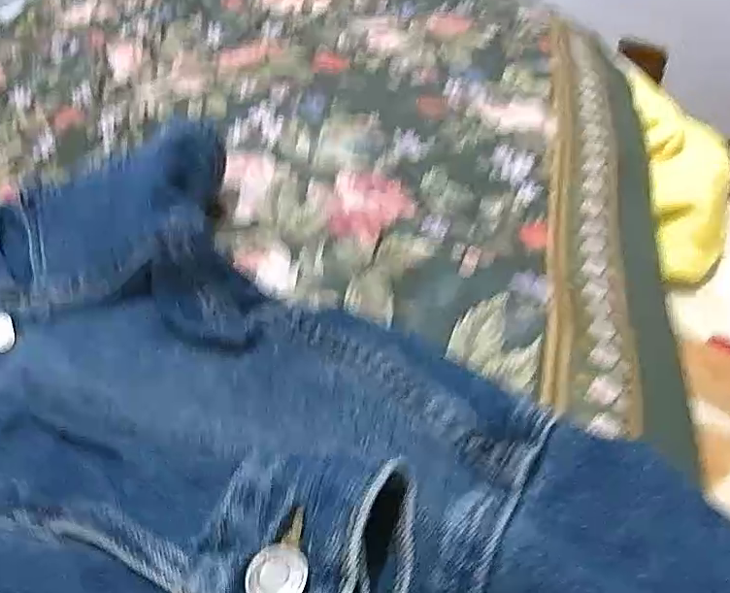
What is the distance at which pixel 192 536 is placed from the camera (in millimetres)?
147

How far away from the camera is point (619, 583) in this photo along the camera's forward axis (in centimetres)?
13.5

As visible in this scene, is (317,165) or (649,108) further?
(649,108)

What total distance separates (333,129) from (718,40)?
1.41 m

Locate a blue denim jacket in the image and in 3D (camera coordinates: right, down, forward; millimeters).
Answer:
(212, 530), at (-42, 61, 147)

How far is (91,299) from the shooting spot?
27.4 centimetres

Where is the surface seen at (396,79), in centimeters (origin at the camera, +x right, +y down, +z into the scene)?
(2.0, -15.7, 40.6)

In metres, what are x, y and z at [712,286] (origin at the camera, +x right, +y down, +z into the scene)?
(0.232, -0.018, 0.357)

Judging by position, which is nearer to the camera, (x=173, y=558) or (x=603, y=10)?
(x=173, y=558)

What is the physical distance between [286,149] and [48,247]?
142mm

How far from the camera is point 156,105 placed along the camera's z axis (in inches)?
14.71

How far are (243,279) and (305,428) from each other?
0.10m

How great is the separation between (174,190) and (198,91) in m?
0.14

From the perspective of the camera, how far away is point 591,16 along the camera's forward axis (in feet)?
4.26

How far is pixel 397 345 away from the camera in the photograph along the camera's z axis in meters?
0.22

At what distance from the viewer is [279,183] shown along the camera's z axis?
1.056 ft

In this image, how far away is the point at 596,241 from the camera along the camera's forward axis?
29.9 centimetres

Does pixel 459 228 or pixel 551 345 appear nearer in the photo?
pixel 551 345

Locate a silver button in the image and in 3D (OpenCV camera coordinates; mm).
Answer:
(277, 578), at (-22, 67, 132)
